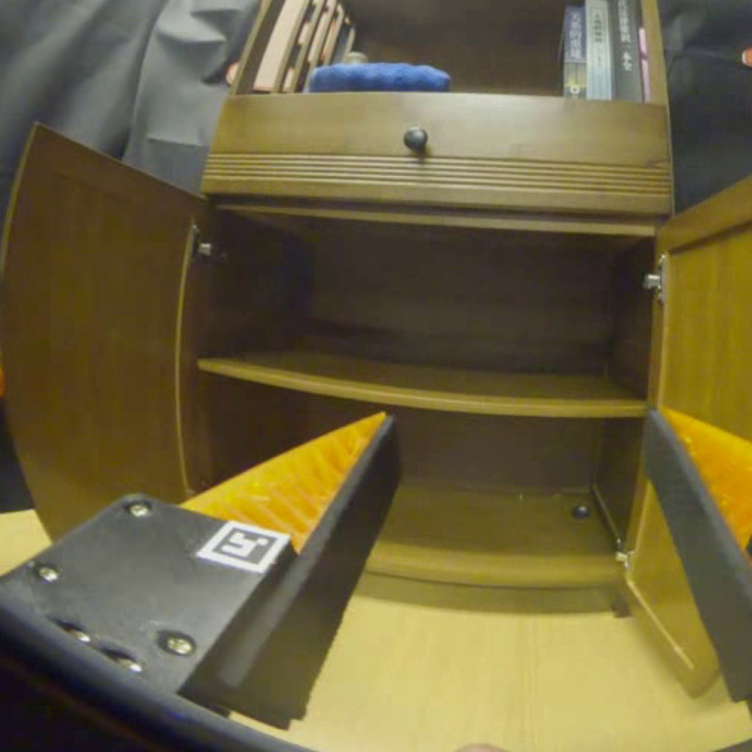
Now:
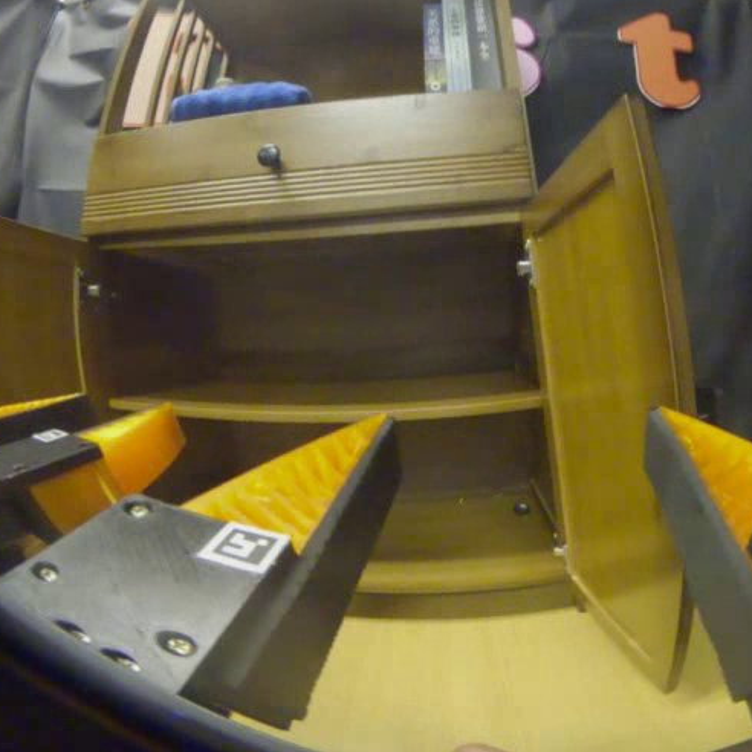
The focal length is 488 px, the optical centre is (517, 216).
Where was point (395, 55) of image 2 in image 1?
[524, 52]
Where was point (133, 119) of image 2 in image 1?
[264, 83]
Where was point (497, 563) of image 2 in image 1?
[551, 561]
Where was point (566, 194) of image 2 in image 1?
[725, 219]
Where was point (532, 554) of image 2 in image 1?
[588, 556]
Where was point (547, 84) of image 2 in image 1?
[673, 100]
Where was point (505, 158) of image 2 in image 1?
[647, 172]
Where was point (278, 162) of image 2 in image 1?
[423, 147]
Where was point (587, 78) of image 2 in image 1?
[709, 98]
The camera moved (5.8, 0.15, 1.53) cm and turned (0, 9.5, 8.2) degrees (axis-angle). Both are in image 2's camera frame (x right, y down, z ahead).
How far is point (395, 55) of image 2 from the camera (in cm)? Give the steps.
In image 1: (524, 52)
Lens distortion: too large to triangulate
Depth by eye ≈ 96.2 cm
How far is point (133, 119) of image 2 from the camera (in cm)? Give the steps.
In image 1: (264, 83)
Lens distortion: too large to triangulate
Depth by eye ≈ 59.7 cm
